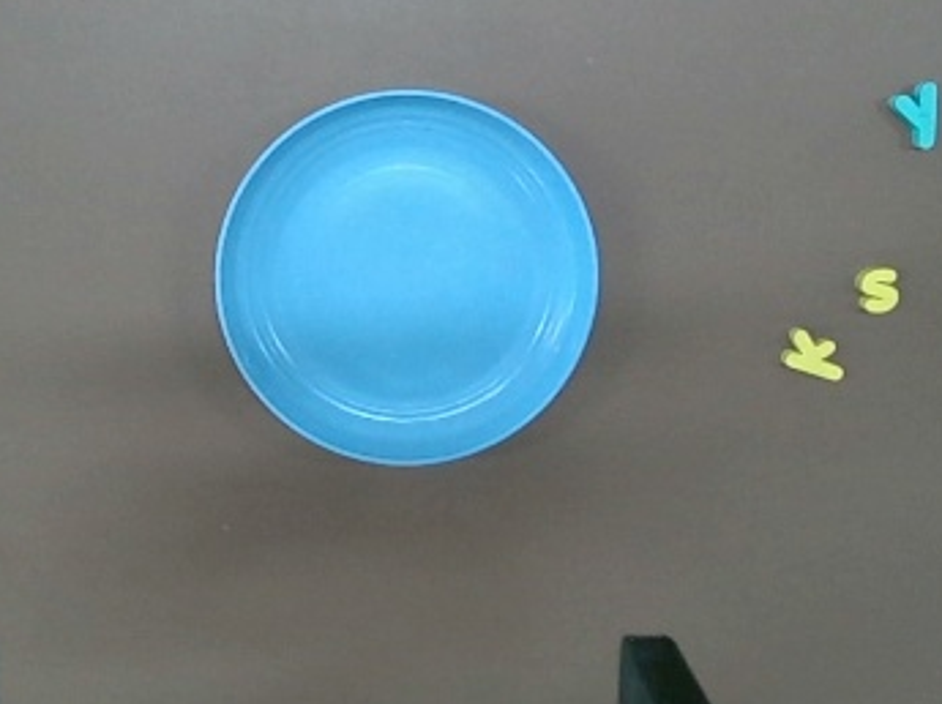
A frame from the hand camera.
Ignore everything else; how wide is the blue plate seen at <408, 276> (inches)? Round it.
Around 8in, I'd say.

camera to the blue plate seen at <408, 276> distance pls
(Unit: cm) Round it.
About 57cm.

